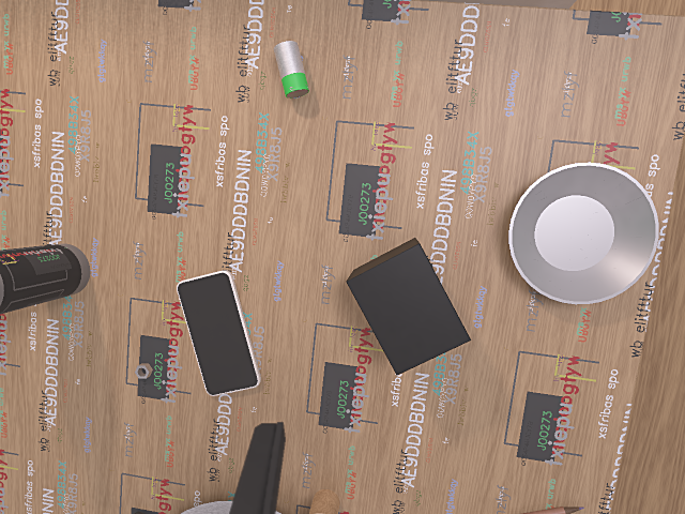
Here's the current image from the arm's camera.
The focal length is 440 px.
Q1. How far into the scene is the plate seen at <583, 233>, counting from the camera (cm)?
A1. about 45.5 cm

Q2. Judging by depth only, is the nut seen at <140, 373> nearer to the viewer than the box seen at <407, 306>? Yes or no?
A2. no

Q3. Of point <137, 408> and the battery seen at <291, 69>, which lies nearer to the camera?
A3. the battery seen at <291, 69>

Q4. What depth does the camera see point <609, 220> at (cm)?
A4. about 45.1 cm

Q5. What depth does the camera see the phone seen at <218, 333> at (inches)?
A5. about 20.1 in

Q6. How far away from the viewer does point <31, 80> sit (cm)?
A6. about 51.1 cm

